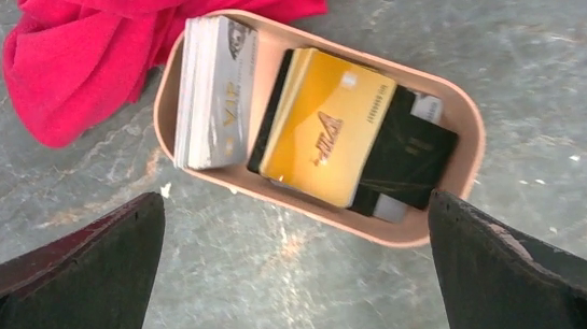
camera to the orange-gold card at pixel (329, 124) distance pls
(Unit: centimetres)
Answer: 29.1 centimetres
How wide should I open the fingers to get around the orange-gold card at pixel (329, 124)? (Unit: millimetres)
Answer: 57 millimetres
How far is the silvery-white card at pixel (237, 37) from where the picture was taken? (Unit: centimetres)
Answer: 28.1 centimetres
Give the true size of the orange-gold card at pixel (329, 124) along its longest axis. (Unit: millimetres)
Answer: 85 millimetres
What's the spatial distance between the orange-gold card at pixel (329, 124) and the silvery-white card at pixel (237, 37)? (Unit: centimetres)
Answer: 7.7 centimetres
